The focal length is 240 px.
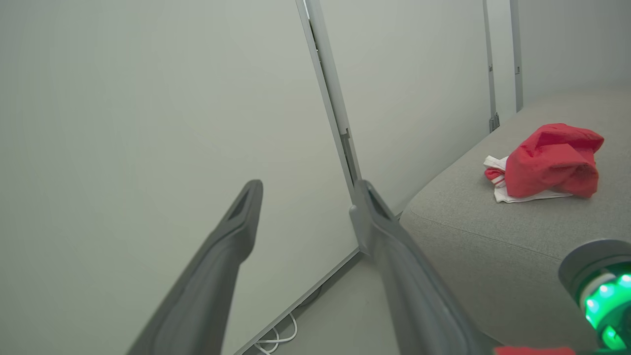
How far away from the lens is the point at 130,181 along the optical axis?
47.8cm

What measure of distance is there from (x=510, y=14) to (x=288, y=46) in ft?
4.156

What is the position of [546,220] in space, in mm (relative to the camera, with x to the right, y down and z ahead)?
(379, 85, 383)

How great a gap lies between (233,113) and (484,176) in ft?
1.979

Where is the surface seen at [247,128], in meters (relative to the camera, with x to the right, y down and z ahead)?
(-0.173, -0.101, 0.604)

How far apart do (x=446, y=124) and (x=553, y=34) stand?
2.108 feet

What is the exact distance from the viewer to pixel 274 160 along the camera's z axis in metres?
0.657

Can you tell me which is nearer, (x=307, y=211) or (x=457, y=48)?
(x=307, y=211)

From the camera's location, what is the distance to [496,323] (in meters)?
0.429

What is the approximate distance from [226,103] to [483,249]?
1.996 feet

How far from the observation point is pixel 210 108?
550 millimetres

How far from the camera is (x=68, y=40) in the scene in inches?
15.69

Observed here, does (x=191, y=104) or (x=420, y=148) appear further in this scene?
(x=420, y=148)

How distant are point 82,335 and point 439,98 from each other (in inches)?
54.33

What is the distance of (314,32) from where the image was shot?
690 millimetres

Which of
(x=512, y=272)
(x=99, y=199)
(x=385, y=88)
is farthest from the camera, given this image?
(x=385, y=88)

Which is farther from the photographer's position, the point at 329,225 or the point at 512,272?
the point at 329,225

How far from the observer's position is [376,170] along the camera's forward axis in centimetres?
90.4

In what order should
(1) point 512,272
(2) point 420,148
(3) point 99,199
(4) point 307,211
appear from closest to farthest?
(1) point 512,272
(3) point 99,199
(4) point 307,211
(2) point 420,148

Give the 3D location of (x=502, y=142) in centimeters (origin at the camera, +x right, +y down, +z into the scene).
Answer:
(54.7, -7.7, 69.9)

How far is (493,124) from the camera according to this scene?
145.0 centimetres

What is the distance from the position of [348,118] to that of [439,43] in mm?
625

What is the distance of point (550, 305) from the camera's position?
34.2 cm
